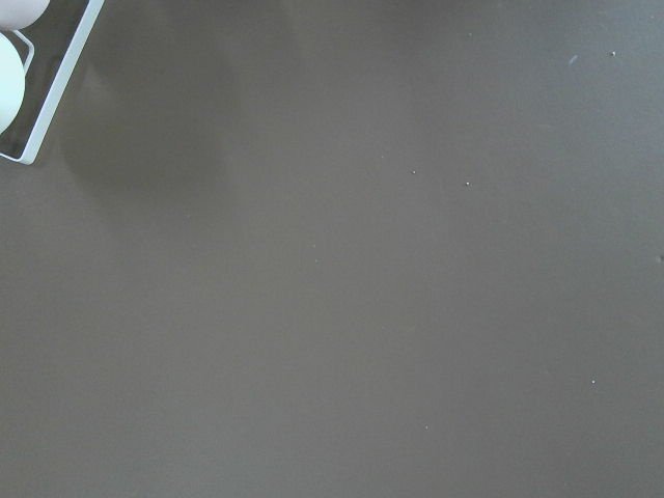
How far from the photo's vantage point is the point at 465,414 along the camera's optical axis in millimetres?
366

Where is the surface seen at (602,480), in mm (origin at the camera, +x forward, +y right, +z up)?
(366, 206, -175)

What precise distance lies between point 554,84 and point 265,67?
222 mm

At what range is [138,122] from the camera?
0.37 m

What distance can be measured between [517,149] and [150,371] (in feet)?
1.07

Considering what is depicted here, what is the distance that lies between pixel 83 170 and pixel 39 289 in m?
0.10

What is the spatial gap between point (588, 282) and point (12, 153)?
44.2cm

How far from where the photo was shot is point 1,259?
0.36 metres

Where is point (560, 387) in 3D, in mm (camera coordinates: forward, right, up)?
(366, 173, -103)

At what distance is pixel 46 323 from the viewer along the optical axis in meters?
0.36

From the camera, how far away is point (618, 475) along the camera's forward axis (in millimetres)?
366

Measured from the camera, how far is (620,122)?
36.9 cm

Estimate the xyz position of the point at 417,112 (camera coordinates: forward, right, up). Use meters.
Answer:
(0.368, 0.065, 0.106)

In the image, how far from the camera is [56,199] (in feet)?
1.20

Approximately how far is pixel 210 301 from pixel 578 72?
0.33 meters

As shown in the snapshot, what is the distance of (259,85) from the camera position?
36.7cm

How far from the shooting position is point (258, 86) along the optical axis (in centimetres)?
36.7

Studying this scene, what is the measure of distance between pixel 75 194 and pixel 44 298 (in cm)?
8.2
